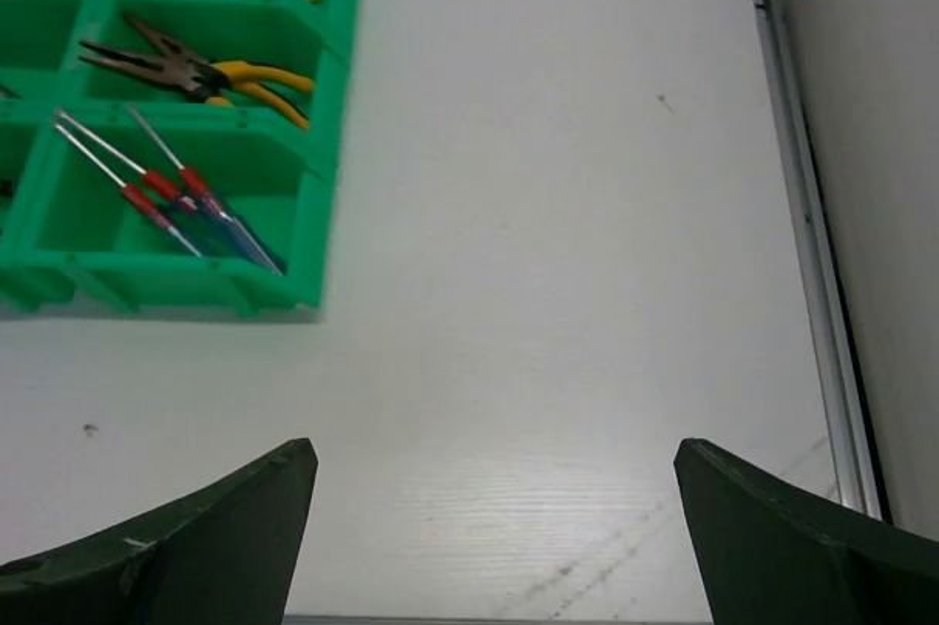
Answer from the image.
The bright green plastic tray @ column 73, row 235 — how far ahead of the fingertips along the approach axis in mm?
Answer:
The bright green plastic tray @ column 73, row 235 is 256 mm ahead.
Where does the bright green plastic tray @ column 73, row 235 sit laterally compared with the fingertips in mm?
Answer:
289 mm left, more or less.
